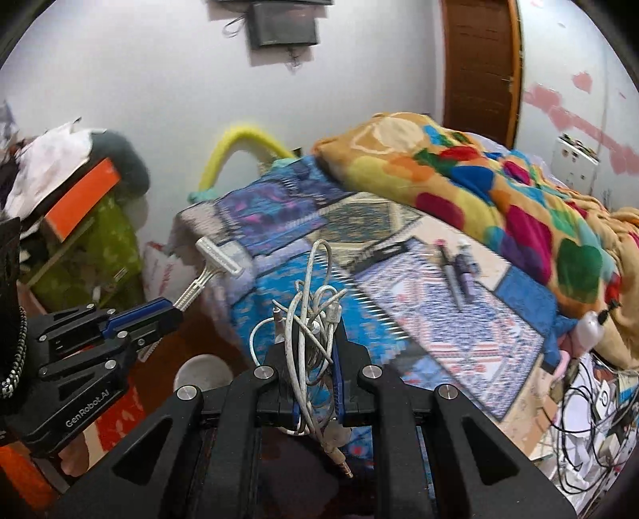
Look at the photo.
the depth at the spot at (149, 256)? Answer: 35.4 inches
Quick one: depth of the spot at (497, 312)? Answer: 12.2 inches
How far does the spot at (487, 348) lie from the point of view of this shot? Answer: 10.8 inches
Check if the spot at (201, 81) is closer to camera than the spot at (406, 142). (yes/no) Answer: no
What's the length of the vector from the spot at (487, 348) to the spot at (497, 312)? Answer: 2.9 inches
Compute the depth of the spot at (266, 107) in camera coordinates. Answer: 45.0 inches
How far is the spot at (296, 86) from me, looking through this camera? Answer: 46.0 inches
